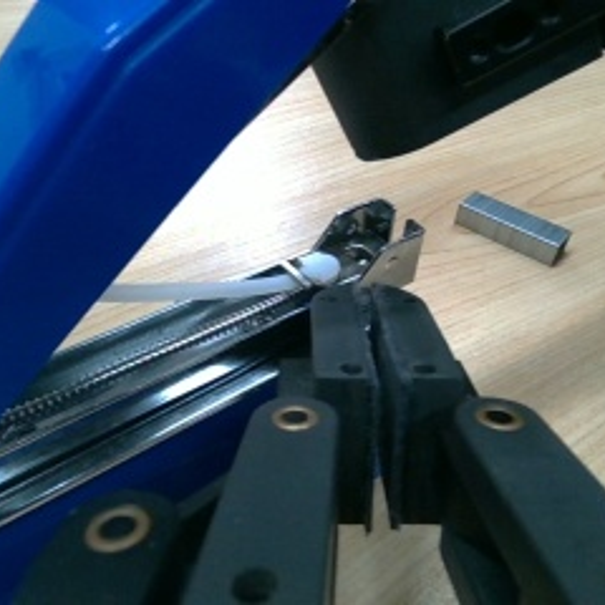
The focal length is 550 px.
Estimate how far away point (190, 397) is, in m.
0.086
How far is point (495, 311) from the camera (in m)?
0.157
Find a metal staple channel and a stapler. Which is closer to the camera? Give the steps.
Metal staple channel: pixel (500, 220), depth ≈ 18.1 cm
Stapler: pixel (129, 81), depth ≈ 5.7 cm
Compare the depths: 5.7 < 18.1
Closer to the camera: stapler
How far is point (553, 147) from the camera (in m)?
0.247
